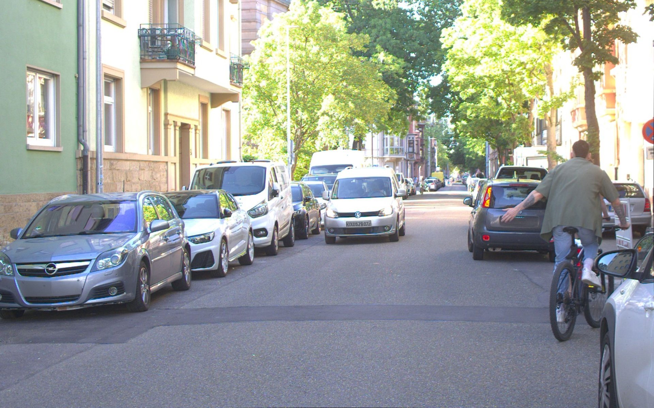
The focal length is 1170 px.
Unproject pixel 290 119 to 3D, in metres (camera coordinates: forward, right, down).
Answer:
(64.20, -1.92, -4.39)

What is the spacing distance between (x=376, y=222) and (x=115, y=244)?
1434 cm

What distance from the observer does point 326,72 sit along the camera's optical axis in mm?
60627

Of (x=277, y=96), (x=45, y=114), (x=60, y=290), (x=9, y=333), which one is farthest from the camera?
(x=277, y=96)

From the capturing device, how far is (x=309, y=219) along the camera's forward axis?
29652mm

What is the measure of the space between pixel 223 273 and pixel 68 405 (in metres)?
10.5

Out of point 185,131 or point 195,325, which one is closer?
point 195,325

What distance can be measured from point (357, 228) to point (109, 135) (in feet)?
20.2

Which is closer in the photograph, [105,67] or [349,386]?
[349,386]

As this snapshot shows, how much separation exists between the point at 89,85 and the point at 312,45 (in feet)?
124

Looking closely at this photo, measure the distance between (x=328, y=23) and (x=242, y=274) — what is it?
43736 mm

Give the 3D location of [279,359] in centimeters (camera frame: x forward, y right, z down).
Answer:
(974, -38, 133)

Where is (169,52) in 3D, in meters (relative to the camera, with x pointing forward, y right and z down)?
(32.53, -4.33, -4.09)

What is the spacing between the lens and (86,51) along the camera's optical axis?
25.4 metres

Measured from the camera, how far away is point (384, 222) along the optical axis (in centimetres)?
2735

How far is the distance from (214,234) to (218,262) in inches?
17.5

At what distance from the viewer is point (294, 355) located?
10011 millimetres

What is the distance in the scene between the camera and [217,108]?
3888cm

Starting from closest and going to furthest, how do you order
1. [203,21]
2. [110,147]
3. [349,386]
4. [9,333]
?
[349,386], [9,333], [110,147], [203,21]

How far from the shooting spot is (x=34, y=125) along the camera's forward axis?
73.7ft

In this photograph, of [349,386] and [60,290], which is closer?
[349,386]

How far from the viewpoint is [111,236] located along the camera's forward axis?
1389cm

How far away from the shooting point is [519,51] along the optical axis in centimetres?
5080
